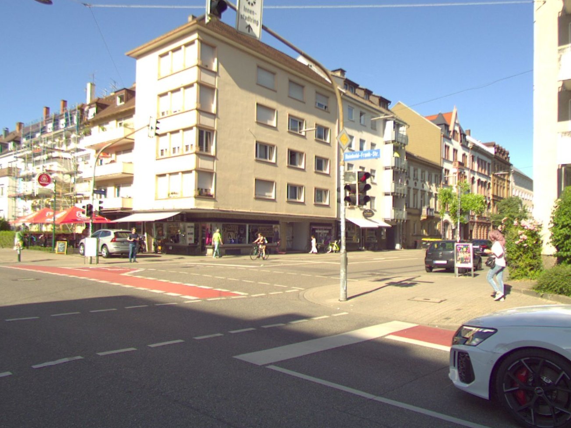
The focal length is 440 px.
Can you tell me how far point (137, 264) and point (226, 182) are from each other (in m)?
9.39

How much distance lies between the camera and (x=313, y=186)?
37899 millimetres

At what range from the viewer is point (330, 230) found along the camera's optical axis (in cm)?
3955

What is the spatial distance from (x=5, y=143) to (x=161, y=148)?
52.3 metres

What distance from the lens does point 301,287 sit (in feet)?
45.4

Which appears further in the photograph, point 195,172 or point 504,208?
point 504,208

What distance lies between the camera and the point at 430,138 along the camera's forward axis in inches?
2423

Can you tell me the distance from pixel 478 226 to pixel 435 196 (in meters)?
18.7

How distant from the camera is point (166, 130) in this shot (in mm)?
30356

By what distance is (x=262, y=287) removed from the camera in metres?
13.5

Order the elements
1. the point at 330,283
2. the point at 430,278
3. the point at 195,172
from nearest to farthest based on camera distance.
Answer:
the point at 330,283, the point at 430,278, the point at 195,172

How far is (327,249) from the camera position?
39225 mm

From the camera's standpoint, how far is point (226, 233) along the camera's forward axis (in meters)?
30.6

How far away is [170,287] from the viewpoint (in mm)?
12832

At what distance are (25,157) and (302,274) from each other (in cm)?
4606

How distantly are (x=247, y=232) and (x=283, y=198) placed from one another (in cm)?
434

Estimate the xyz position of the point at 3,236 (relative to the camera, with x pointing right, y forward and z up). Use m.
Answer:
(-21.12, 32.95, -1.67)

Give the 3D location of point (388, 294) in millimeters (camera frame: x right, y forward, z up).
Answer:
(2849, 12114, -2164)

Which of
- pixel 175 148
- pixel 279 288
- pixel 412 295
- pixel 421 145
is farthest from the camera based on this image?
pixel 421 145

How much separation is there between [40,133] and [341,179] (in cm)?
3118

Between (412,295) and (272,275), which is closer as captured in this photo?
(412,295)

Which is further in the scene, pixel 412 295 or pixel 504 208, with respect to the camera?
pixel 504 208

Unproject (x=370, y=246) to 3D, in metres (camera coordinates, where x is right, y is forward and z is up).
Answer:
(8.69, 44.79, -3.19)
